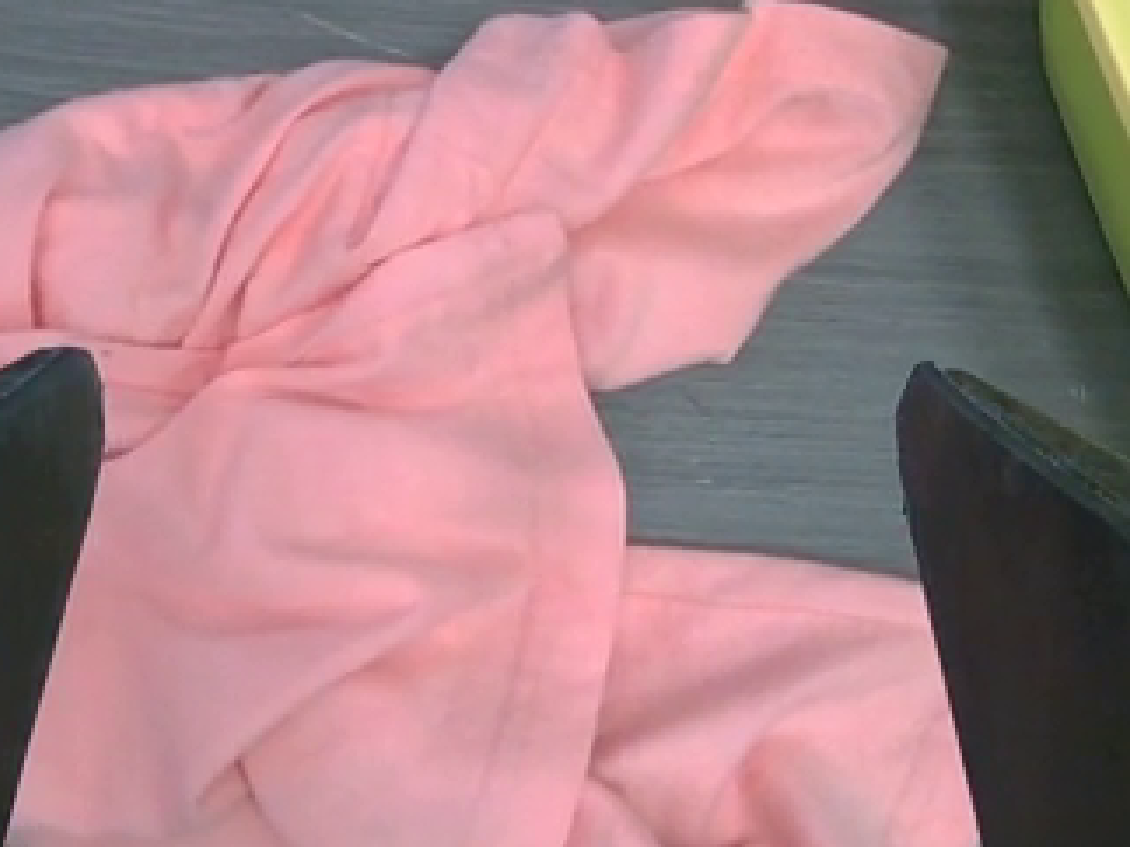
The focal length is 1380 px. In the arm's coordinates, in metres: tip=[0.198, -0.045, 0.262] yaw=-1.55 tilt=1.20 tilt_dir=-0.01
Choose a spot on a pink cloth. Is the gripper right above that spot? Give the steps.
Pink cloth: pixel (400, 740)
Where the gripper would land: (437, 558)
Gap right in the image: about -0.008 m
Gap up in the image: about -0.044 m
Image right, in the arm's axes = (cos(yaw), sin(yaw)) = (cos(-1.55), sin(-1.55)) = (0.021, -1.000)
Image up, in the arm's axes = (-sin(yaw), cos(yaw)) = (1.000, 0.021)
Move = gap right * image right + gap up * image up = -0.008 * (0.021, -1.000) + (-0.044) * (1.000, 0.021) = (-0.044, 0.007) m
New position = tip + move = (0.198, -0.045) + (-0.044, 0.007) = (0.154, -0.038) m
Distance to move = sqrt((-0.044)^2 + 0.007^2) = 0.045 m
Lined up (within 0.02 m)? 0.045 >= 0.02, so no
